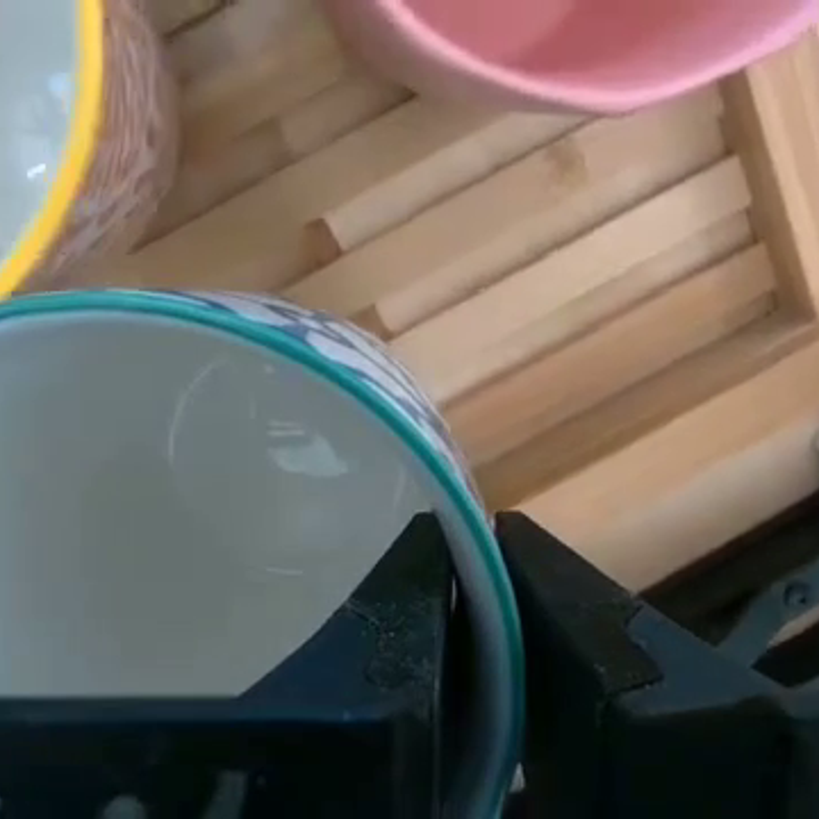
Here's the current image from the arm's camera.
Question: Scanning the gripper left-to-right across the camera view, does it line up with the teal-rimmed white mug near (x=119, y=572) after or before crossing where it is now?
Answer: before

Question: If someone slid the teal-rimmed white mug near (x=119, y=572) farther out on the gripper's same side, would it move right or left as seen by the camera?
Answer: left

